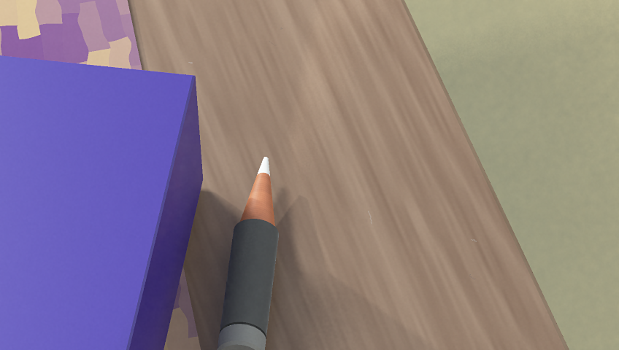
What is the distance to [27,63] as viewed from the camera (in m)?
0.938

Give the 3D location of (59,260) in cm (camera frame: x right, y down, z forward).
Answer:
(-8.4, 2.9, 88.1)

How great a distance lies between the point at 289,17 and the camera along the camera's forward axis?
3.396 ft

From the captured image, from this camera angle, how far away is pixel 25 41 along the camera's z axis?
1026mm

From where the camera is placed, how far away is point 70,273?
87.7cm

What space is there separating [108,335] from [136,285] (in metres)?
0.022

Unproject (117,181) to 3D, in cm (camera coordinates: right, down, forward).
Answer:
(-6.6, 0.2, 90.3)

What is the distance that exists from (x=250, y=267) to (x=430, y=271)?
68 mm

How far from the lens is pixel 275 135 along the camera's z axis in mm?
996

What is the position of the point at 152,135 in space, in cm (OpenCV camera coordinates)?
(-5.5, -1.4, 91.6)

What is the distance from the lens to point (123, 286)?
87.3 cm

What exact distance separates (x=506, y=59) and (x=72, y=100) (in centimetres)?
138.6

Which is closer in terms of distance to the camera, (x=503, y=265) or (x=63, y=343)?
(x=63, y=343)

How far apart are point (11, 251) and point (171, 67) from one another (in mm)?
158

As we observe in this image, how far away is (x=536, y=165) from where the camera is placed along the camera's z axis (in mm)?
2209

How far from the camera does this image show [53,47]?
40.32 inches

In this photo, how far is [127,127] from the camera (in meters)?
0.918

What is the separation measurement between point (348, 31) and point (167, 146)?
142 millimetres

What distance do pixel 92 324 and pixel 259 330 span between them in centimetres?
7.8

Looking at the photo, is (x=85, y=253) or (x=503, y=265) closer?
(x=85, y=253)
